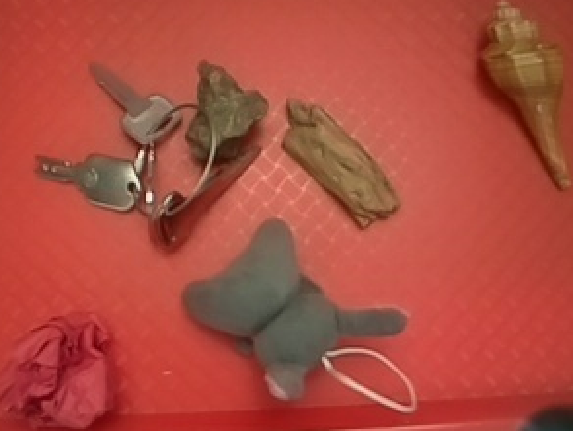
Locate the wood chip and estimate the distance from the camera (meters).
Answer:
(338, 164), 0.280 meters

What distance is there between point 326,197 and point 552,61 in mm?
112

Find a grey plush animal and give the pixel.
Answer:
(275,307)

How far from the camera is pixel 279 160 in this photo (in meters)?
0.291

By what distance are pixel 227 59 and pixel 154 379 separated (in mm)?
147

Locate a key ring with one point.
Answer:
(110, 160)

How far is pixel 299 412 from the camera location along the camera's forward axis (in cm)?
27.1

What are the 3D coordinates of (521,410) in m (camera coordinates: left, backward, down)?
(-0.101, -0.269, 0.083)

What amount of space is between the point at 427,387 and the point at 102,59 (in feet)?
0.679

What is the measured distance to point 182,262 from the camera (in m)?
0.283

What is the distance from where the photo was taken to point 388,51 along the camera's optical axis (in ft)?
0.989

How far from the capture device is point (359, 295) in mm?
284

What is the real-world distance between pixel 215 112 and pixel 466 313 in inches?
5.51

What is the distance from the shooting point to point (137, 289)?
0.280 metres

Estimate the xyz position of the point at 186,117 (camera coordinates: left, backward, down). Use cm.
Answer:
(4.5, -29.1, -4.3)

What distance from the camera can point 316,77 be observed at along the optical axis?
0.298 m

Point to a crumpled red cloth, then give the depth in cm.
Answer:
(59,369), 25.3 cm

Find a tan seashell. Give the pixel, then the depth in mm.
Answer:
(531, 80), 278 mm

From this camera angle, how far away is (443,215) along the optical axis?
0.291 meters
